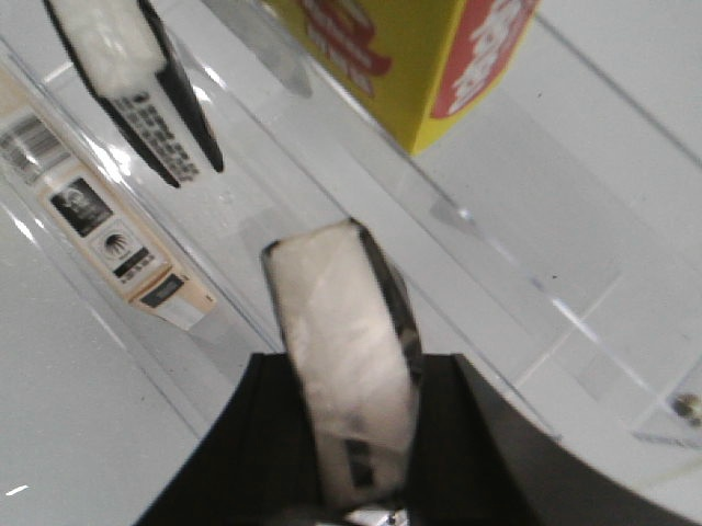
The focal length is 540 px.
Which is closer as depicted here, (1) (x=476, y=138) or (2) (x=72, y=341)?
(2) (x=72, y=341)

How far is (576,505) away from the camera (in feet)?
0.227

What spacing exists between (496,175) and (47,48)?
269mm

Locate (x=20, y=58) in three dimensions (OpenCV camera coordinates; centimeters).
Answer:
(-18.5, -10.8, 30.8)

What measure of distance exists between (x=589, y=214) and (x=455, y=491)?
10.98 inches

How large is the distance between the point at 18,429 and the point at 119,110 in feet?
0.641

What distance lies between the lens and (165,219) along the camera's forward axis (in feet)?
0.980

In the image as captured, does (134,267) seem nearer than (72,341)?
Yes

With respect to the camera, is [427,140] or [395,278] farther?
[427,140]

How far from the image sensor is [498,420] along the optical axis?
87 mm

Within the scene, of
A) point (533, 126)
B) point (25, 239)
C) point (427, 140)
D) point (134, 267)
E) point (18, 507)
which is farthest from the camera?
point (533, 126)

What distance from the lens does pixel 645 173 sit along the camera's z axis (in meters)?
0.327

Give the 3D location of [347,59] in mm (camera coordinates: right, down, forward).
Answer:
(0, -51, 144)

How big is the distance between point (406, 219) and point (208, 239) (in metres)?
0.112

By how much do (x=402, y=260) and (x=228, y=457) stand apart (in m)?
0.229

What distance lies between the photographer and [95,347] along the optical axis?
28.4 centimetres

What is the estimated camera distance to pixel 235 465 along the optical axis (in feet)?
0.265

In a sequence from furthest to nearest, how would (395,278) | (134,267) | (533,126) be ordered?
(533,126) → (134,267) → (395,278)

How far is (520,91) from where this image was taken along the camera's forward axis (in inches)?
13.26

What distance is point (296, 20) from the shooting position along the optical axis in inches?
5.92

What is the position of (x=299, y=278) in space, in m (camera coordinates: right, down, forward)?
(-0.009, 0.005, 0.097)

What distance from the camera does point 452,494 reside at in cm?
7.6

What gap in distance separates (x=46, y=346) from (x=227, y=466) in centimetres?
24.6
